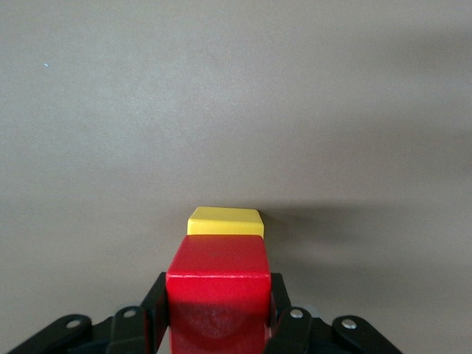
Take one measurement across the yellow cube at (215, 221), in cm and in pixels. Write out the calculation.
True size: about 4.7 cm
Opposite edges: (189, 220), (262, 223)
Apparent size = sqrt((262 - 189)^2 + (223 - 220)^2) = 73 px
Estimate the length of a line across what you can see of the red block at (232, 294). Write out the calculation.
True size: about 4.7 cm
Opposite edges: (167, 294), (270, 294)
Apparent size = 270 - 167 = 103 px
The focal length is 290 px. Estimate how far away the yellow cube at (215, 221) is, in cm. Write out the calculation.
Depth = focal length * true size / apparent size = 290 * 4.7 / 73 = 18.7 cm
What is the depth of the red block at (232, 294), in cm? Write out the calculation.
Depth = focal length * true size / apparent size = 290 * 4.7 / 103 = 13.2 cm
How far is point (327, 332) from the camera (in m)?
0.110
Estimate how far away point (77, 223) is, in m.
0.230
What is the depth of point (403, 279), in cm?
23.6
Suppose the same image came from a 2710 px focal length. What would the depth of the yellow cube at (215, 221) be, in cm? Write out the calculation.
Depth = focal length * true size / apparent size = 2710 * 4.7 / 73 = 174.5 cm
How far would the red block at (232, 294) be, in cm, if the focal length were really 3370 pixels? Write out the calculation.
Depth = focal length * true size / apparent size = 3370 * 4.7 / 103 = 153.8 cm
